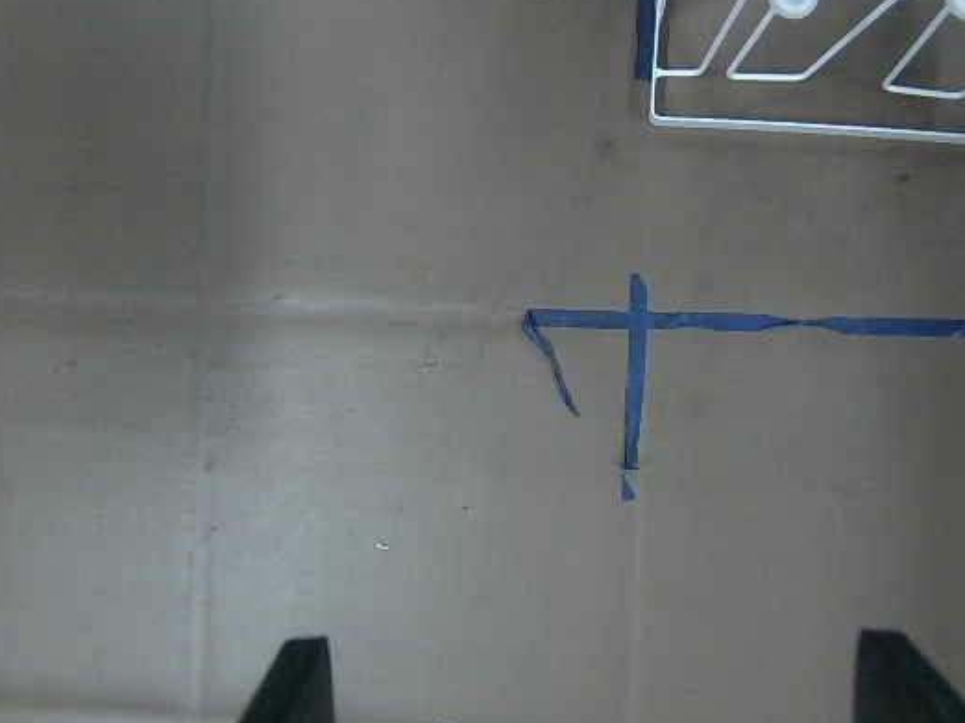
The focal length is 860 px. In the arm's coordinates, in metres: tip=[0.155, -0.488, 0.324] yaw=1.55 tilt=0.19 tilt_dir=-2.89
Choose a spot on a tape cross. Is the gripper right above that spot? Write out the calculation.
Tape cross: pixel (633, 381)
Going straight down, the gripper lands at: (579, 486)
Gap right in the picture: about 0.032 m
Gap up in the picture: about 0.059 m
Picture right, in the arm's axes = (cos(yaw), sin(yaw)) = (cos(1.55), sin(1.55)) = (0.021, 1.000)
Picture up, in the arm's axes = (-sin(yaw), cos(yaw)) = (-1.000, 0.021)
Move = gap right * picture right + gap up * picture up = 0.032 * (0.021, 1.000) + 0.059 * (-1.000, 0.021) = (-0.058, 0.033) m
New position = tip + move = (0.155, -0.488) + (-0.058, 0.033) = (0.097, -0.455) m
Distance to move = sqrt((-0.058)^2 + 0.033^2) = 0.067 m
Lined up (within 0.02 m)? 0.067 >= 0.02, so no
